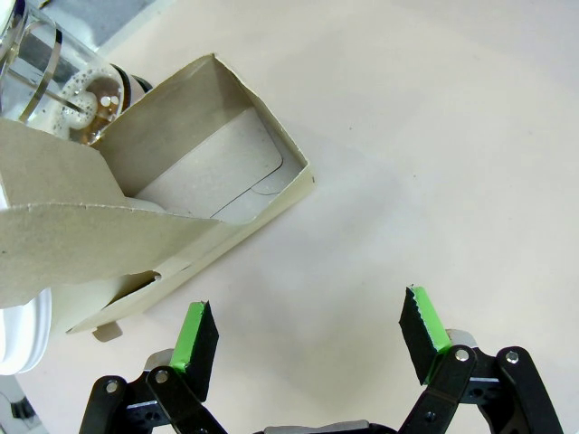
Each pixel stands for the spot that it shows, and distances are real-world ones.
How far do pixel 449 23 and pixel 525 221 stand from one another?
0.604 feet

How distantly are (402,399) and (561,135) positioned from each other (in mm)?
265

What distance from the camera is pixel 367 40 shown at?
0.241 metres

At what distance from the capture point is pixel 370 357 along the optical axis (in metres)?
0.226

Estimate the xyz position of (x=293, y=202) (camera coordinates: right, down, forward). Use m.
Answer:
(0.003, -0.014, 0.239)

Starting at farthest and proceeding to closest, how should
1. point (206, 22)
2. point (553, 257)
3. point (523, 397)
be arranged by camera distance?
point (206, 22), point (553, 257), point (523, 397)

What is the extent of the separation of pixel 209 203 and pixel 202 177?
0.022 m

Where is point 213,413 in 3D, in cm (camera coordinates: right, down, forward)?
(-6.4, 16.2, 24.0)

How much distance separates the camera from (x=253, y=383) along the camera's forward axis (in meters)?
0.237

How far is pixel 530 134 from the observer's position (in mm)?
217

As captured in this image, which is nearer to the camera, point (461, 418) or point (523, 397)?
point (523, 397)

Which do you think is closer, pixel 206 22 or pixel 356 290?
pixel 356 290

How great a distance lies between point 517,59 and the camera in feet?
0.725

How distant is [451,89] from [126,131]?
243 mm

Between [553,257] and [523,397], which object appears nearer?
[523,397]

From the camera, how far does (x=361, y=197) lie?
0.770 ft

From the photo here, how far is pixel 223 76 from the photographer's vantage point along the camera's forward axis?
0.191 meters

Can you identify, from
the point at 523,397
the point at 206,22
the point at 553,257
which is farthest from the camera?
the point at 206,22

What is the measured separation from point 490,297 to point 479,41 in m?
0.221

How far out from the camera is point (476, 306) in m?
0.217

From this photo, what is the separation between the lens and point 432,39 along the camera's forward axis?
23.3cm

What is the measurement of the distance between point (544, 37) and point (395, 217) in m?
0.255

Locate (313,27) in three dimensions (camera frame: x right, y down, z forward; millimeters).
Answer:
(21, -168, 249)
